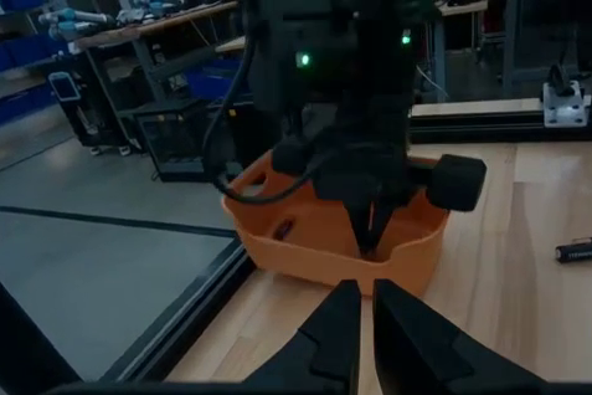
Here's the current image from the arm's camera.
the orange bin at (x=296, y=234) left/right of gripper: left
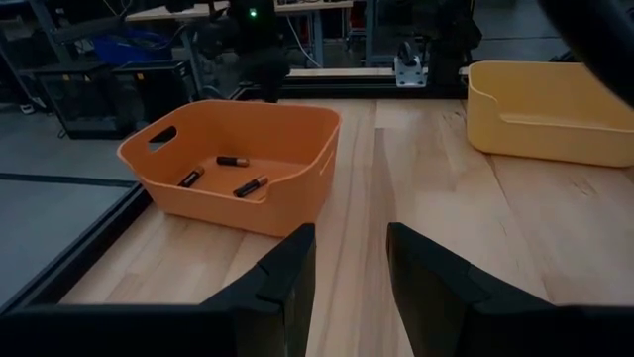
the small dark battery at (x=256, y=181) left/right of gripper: left
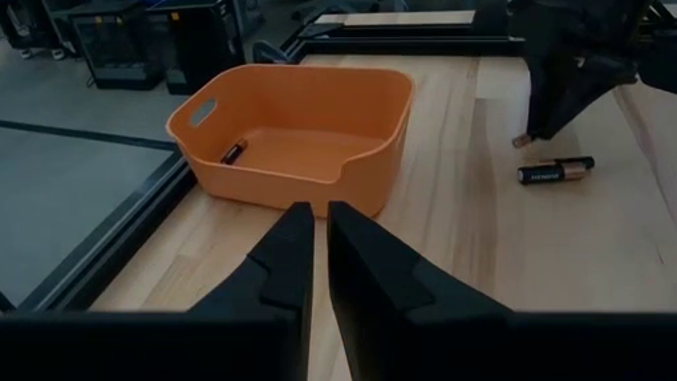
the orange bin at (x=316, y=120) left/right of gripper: right
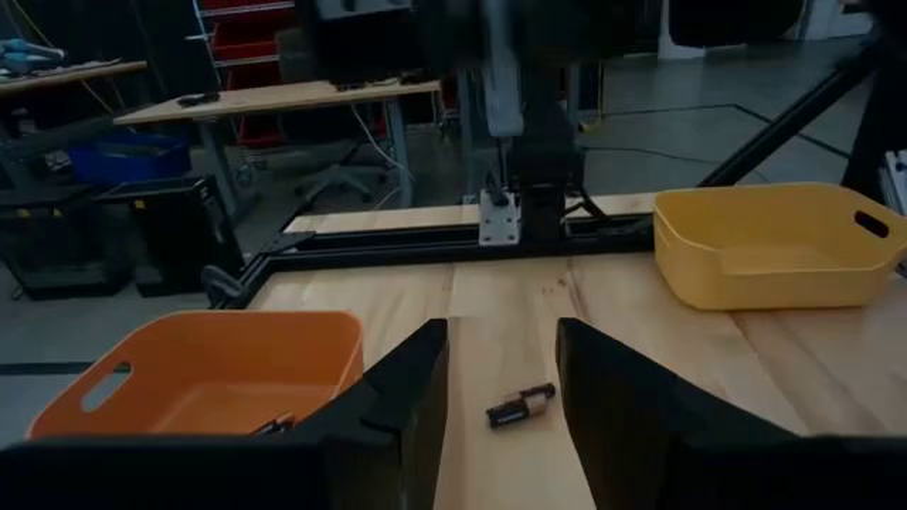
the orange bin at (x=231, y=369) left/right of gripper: left
